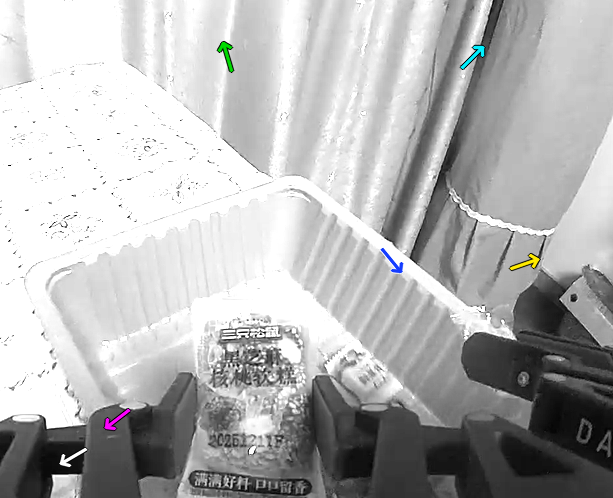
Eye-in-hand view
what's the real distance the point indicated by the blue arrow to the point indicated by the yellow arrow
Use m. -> Approx. 1.217 m
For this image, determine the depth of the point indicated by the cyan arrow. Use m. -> Approx. 1.133 m
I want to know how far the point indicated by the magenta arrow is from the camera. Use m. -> Approx. 0.087 m
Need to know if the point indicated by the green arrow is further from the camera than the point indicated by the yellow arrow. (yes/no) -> No
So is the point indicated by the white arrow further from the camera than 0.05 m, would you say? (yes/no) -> Yes
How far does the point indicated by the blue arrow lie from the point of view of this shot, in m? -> Approx. 0.310 m
